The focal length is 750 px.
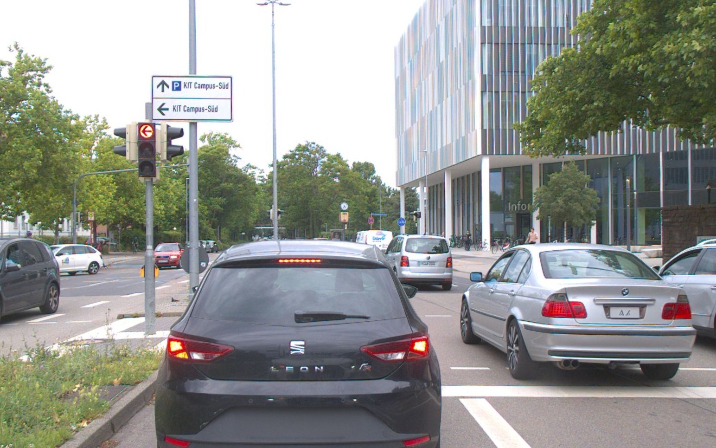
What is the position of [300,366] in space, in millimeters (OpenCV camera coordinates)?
(-314, 742, 4067)

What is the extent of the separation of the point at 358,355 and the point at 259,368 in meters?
0.54

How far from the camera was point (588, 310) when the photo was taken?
22.0ft

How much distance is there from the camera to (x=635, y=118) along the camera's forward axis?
21932 millimetres

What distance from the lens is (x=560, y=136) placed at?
2201 cm

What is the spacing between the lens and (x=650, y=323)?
6.62 metres

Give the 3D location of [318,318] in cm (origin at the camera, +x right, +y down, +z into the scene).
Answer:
(-22, 50, 415)

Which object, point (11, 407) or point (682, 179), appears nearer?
point (11, 407)

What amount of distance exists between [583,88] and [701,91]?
306 cm

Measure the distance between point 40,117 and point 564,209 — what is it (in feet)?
109

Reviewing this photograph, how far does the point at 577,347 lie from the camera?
6.59 m

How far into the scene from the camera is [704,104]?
721 inches

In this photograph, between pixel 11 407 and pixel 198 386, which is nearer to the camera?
pixel 198 386

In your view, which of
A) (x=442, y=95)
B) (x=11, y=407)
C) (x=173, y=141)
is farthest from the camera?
(x=442, y=95)

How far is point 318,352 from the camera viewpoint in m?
4.01

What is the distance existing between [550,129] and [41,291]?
14949 millimetres

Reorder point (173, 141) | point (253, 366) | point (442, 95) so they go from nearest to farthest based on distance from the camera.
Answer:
point (253, 366)
point (173, 141)
point (442, 95)

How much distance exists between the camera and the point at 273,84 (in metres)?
42.3

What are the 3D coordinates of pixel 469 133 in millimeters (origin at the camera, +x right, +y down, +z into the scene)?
(10207, -7876, 69266)

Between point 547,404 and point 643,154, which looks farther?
point 643,154

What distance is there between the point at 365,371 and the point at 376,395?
0.62ft

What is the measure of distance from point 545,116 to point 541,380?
646 inches

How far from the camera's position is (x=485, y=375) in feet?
27.3
